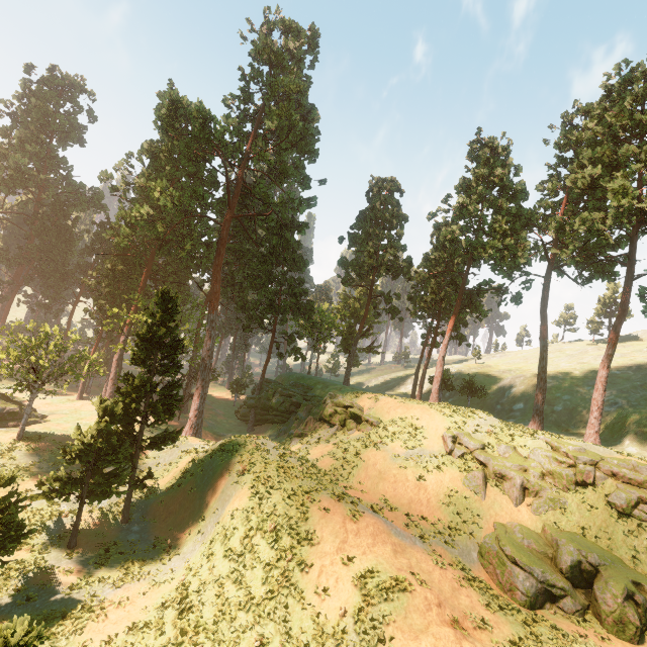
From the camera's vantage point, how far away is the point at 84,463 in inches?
746

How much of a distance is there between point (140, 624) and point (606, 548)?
25.3 metres

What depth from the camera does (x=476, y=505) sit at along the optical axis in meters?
22.4

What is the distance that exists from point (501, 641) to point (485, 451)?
1355 centimetres

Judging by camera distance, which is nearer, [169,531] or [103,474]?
[103,474]

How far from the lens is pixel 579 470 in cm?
2139

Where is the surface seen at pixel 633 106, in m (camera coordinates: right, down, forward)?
(26.91, -18.83, 28.09)

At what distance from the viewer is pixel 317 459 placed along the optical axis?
90.7ft

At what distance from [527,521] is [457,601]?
9.10 metres

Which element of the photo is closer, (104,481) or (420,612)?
(420,612)

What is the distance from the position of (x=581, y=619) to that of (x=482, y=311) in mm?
26576

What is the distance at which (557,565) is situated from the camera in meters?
17.8

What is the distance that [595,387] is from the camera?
29.9 metres

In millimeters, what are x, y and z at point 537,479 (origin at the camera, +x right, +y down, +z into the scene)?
(14995, 10954, 22688)

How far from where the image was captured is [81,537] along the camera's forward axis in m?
20.2

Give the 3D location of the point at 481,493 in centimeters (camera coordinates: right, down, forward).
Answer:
(1119, 1205, 2288)

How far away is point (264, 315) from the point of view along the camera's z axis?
137 ft

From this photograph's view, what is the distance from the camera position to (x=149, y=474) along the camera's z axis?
21391 mm

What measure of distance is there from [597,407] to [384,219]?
30.5m

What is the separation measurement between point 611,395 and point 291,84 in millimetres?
49457

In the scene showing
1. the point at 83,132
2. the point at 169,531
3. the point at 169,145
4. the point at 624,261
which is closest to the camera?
the point at 169,531

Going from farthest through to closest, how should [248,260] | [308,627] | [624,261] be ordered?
[248,260]
[624,261]
[308,627]

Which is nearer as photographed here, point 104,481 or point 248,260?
point 104,481
